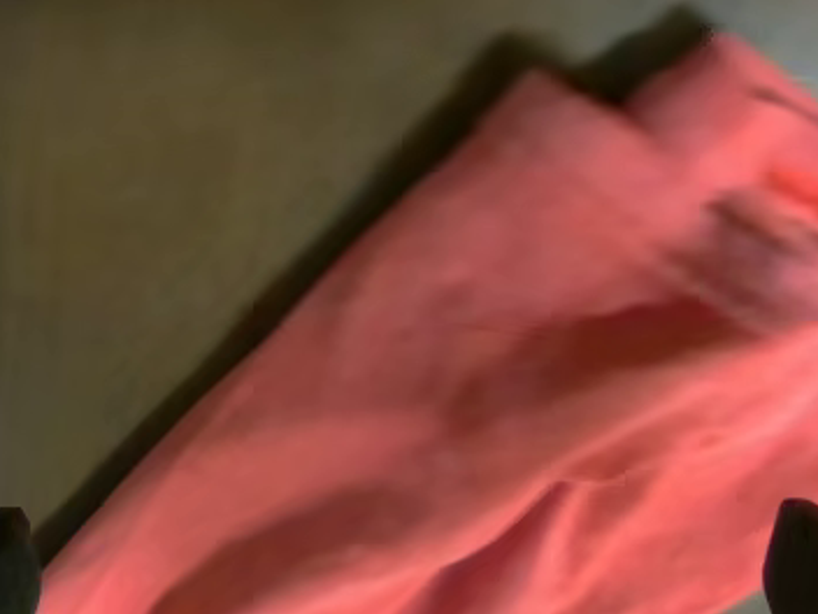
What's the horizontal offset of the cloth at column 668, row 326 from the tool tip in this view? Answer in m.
right: 0.068 metres
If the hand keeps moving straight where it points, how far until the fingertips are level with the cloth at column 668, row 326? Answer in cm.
9.8 centimetres
